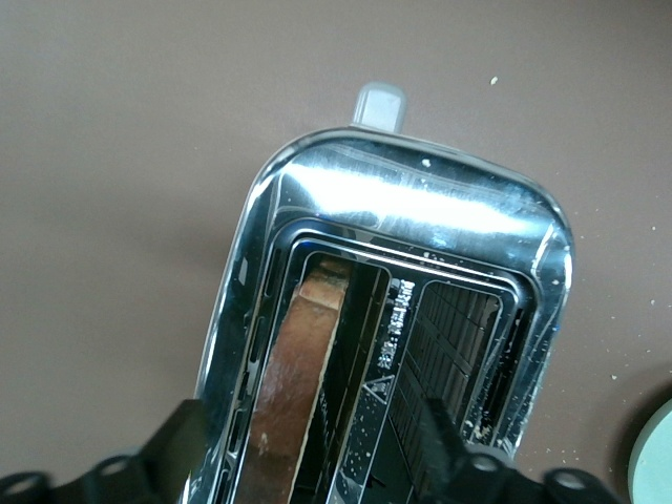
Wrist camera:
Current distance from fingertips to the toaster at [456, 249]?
About 3.5 in straight-line.
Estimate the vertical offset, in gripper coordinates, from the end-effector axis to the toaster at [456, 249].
It's 2.5 in up.
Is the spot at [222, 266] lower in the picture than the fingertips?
No.
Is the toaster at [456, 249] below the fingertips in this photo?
No.
